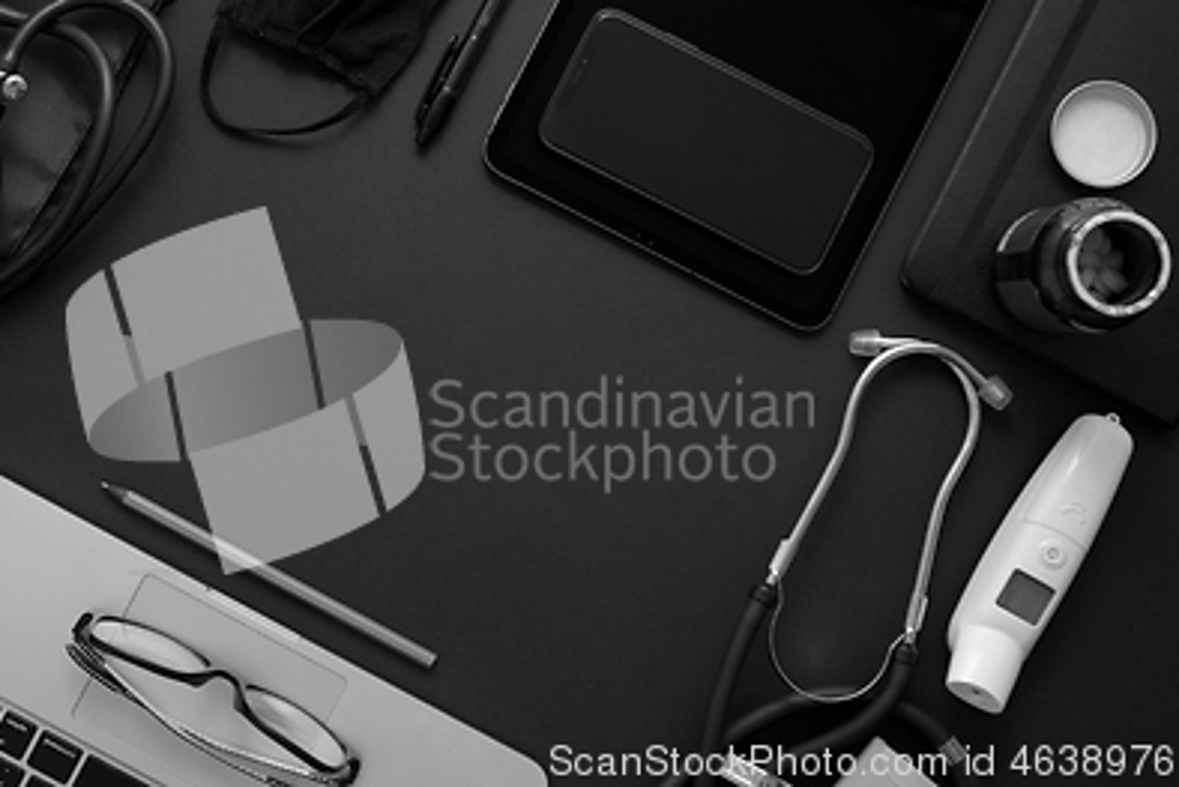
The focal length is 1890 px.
Is distance camera to the white jar lid smaller than 200 cm? Answer yes or no. -> Yes
I'd like the distance from the camera to the black jar. -> 85 cm
I want to know how far the pencil near x=273, y=576 is from the black jar near x=1081, y=267. -> 39 cm
Tell me the distance from the viewpoint to the pencil. -> 88 cm
So how far is point x=1156, y=166 from the digital thermometer near x=1033, y=561? -> 19 cm
